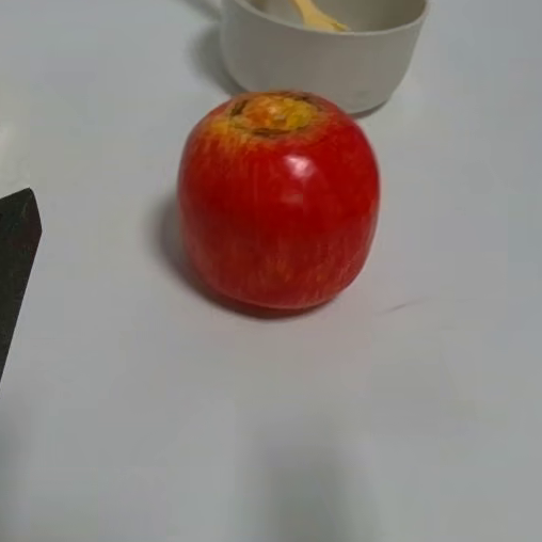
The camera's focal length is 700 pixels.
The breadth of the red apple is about 72 mm.
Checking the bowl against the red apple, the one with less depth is the red apple.
